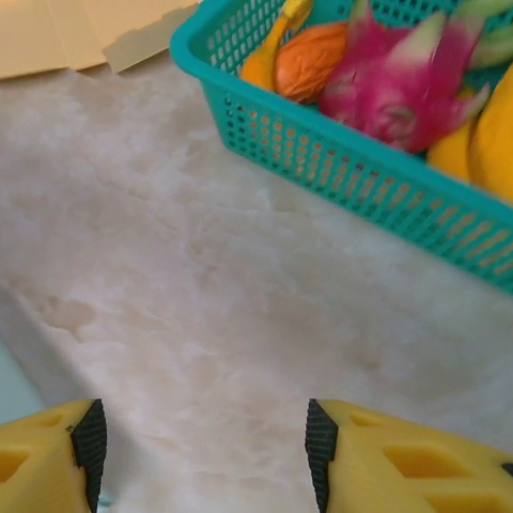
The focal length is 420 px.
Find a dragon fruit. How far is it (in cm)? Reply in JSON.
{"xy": [392, 86], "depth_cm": 29.1}
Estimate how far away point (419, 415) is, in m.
0.28
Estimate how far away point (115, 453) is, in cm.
26.6
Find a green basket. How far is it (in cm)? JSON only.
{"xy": [487, 237], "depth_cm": 26.5}
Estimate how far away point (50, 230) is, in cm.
34.3
